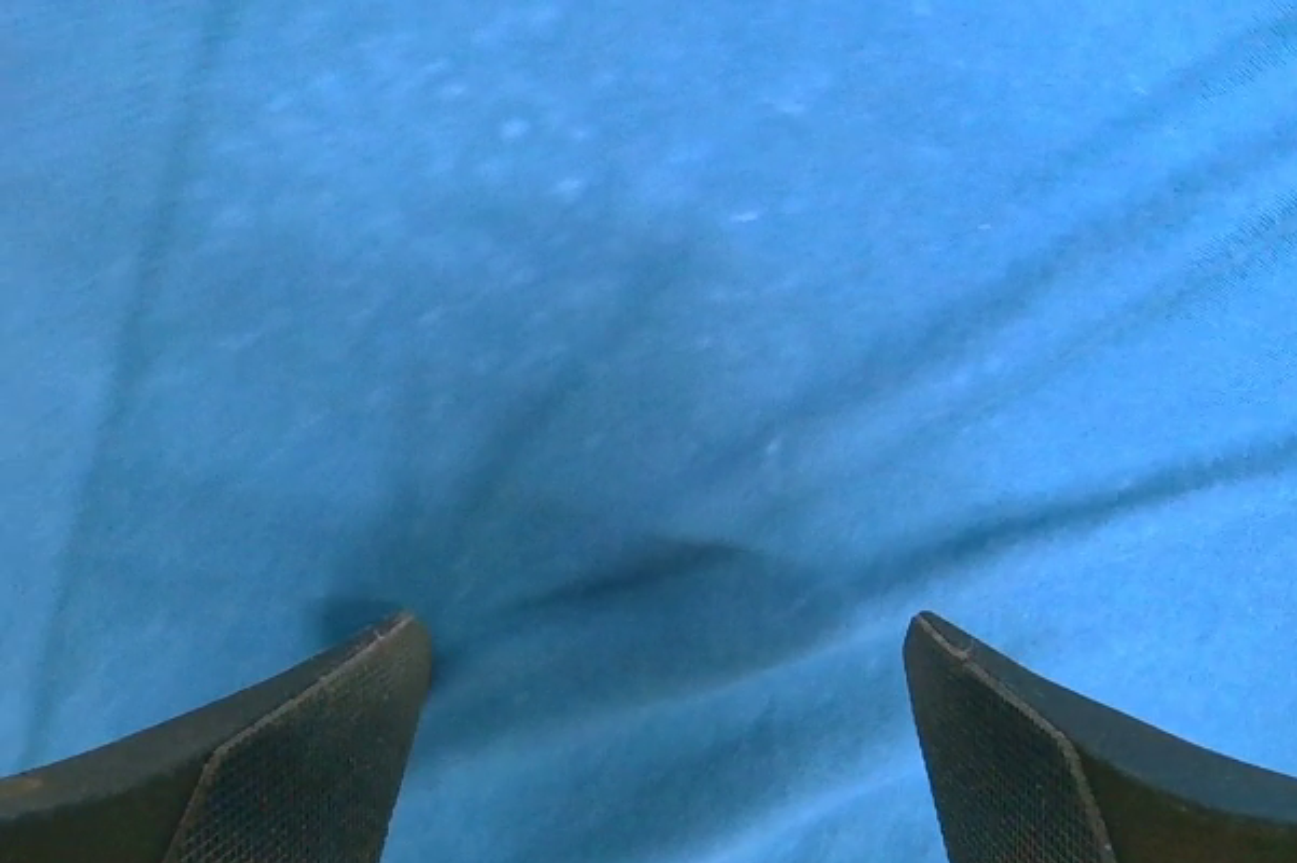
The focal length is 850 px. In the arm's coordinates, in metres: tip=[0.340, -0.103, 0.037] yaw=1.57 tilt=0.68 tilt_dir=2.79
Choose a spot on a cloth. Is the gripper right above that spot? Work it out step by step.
Cloth: at (654, 344)
Where the gripper would land: (638, 602)
Error right in the picture ≈ 0.004 m
Error up in the picture ≈ 0.049 m
Picture right, in the arm's axes = (cos(yaw), sin(yaw)) = (cos(1.57), sin(1.57)) = (0.001, 1.000)
Picture up, in the arm's axes = (-sin(yaw), cos(yaw)) = (-1.000, 0.001)
Move = error right · picture right + error up · picture up = 0.004 · (0.001, 1.000) + 0.049 · (-1.000, 0.001) = (-0.049, 0.004) m
New position = tip + move = (0.340, -0.103) + (-0.049, 0.004) = (0.291, -0.099) m
Length of the move = √((-0.049)² + 0.004²) = 0.049 m
Lined up (within 0.02 m)? 0.049 ≥ 0.02, so no
